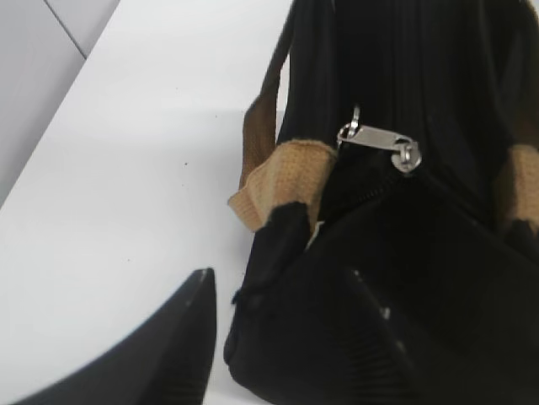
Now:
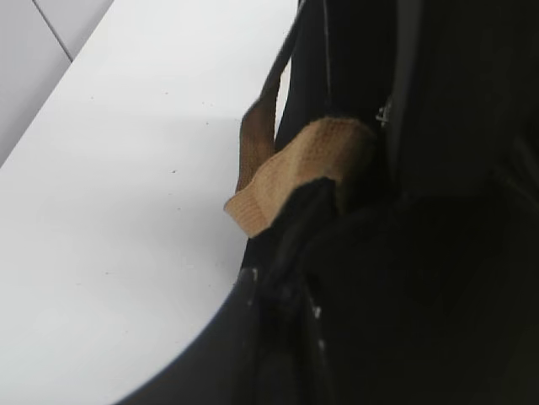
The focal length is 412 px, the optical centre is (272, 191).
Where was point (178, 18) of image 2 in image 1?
[185, 12]
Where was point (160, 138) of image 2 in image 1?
[172, 132]
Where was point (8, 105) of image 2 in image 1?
[27, 104]
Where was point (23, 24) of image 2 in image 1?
[37, 25]
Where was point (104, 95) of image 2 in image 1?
[118, 91]
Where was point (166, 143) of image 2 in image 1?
[177, 136]
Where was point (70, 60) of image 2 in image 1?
[84, 57]
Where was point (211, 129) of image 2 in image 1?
[220, 121]
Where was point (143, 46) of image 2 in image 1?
[152, 41]
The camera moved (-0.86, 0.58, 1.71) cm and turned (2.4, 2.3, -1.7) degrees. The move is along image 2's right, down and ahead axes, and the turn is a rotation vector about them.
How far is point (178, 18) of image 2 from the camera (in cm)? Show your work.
Same point in image 1: (185, 12)
Lens distortion: small
With the camera's turn undone = (185, 12) rotated by (-2.4, -2.3, 1.7) degrees = (174, 28)
Disparity in y = 28 - 18 = 10 px
Pixels from centre = 28 - 191 = -163 px
Depth = (focal length · move down - pixels from centre · move ahead) / disparity = (412 · 0.58 - (-163) · 1.71) / 10 = (238.96 - (-278.73)) / 10 = 517.69 / 10 = 51.8 cm
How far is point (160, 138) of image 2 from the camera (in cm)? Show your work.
Same point in image 1: (172, 132)
Lens distortion: small
With the camera's turn undone = (172, 132) rotated by (-2.4, -2.3, 1.7) degrees = (156, 146)
Disparity in y = 146 - 138 = 8 px, too small to triangulate
Depth ≈ 42.5 cm
